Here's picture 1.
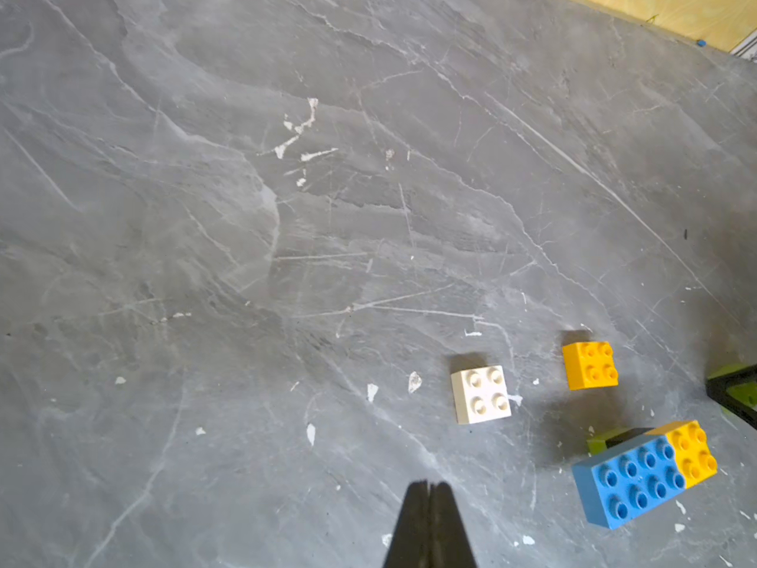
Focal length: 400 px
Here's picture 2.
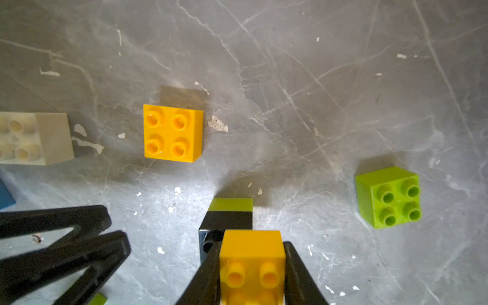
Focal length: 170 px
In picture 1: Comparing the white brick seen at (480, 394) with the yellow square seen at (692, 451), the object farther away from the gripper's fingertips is the yellow square.
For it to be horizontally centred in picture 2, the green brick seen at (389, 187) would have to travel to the left.
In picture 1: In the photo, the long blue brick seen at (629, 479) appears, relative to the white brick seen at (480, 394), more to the right.
